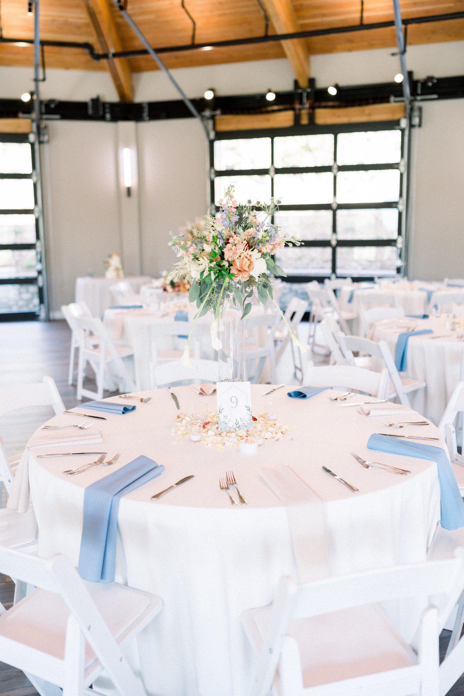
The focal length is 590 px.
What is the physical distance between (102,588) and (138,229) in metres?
10.2

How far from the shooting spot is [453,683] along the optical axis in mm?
1546

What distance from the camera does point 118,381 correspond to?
5906 millimetres

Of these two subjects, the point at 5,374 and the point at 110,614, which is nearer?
the point at 110,614

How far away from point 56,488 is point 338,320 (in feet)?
19.0

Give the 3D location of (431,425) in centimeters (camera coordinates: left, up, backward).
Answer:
(-79, -31, -234)

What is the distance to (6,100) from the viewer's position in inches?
418

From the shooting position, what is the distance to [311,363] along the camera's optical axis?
9.99ft

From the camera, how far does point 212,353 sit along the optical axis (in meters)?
5.25

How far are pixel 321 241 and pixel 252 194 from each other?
62.5 inches

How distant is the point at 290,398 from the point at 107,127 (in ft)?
32.7

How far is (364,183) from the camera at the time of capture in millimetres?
10344

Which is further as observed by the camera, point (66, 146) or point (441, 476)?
point (66, 146)

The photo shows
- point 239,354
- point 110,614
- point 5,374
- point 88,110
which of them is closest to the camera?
point 110,614

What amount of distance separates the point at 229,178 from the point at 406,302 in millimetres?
5019

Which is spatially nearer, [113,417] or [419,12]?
[113,417]

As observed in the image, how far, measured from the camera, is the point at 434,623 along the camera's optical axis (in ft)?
4.36

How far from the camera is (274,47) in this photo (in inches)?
395

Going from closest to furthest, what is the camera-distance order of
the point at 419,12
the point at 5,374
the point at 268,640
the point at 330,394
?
the point at 268,640, the point at 330,394, the point at 5,374, the point at 419,12

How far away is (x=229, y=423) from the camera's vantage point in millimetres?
2240

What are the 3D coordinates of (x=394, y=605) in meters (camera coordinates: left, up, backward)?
(-0.53, -0.84, -1.92)

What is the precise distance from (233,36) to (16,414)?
25.2 feet

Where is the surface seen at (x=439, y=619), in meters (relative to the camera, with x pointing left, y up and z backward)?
(-0.53, -0.69, -1.48)
